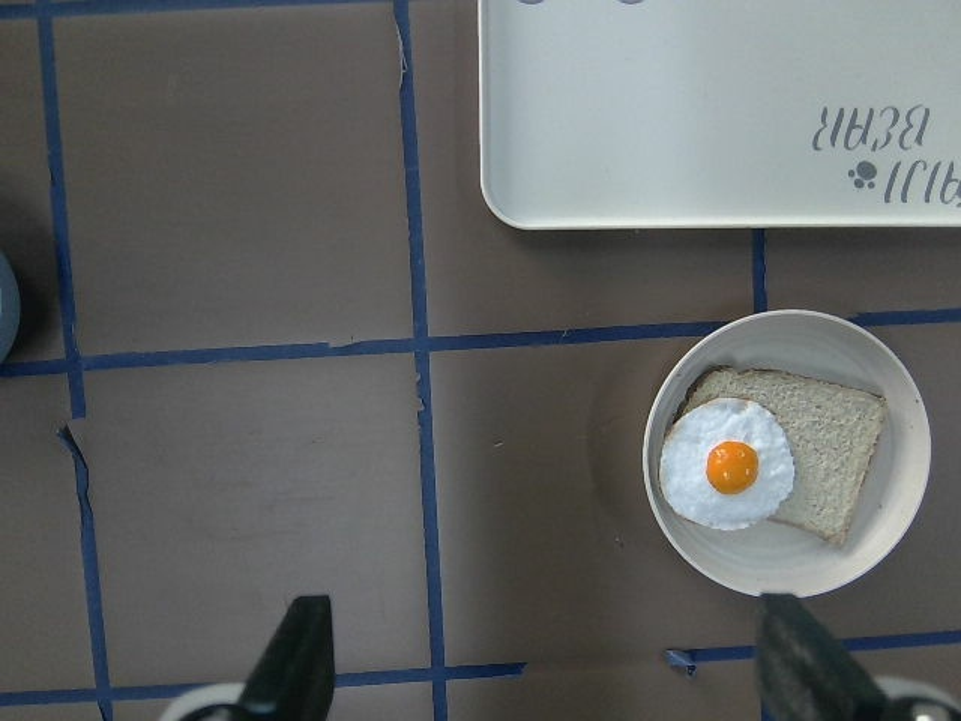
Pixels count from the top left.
For the plate at <772, 556> to reach the bread, which vertical direction in the image does it need to move? Answer in JSON. Answer: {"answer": "up"}
right or left: gripper position relative to the plate at <772, 556> in the photo? Answer in JSON. Answer: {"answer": "left"}
gripper right or left of the bread? Answer in JSON. Answer: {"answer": "left"}
Is 0.7 metres of forward travel too little to carry the fingertips to the point where they line up with the plate at <772, 556>? Answer in JSON. Answer: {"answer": false}
